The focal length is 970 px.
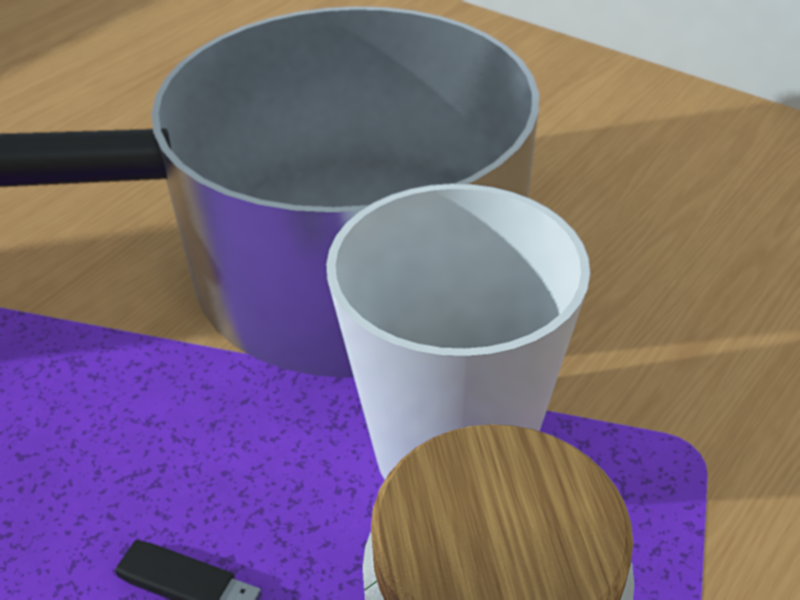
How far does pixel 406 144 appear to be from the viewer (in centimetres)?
53.7

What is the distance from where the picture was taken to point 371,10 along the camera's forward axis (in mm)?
490

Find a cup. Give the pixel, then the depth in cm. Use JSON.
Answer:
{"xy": [459, 298], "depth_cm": 39.2}

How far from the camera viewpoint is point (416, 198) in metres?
0.363

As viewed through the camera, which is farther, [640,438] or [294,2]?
[294,2]

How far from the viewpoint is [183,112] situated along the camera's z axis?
459mm

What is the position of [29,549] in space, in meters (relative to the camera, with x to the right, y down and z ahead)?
(-0.142, 0.095, 0.372)

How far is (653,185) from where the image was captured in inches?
21.10

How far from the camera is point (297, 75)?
1.666 ft

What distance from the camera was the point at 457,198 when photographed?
1.200ft

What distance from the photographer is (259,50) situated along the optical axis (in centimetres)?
48.9

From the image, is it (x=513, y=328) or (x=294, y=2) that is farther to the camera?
(x=294, y=2)

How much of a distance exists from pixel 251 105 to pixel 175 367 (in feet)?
0.483

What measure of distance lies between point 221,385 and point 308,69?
0.586 feet

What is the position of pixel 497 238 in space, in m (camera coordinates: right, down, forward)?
(0.037, -0.023, 0.371)

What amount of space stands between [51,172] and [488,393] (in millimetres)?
205

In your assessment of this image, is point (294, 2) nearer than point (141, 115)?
No

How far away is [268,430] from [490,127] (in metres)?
0.192
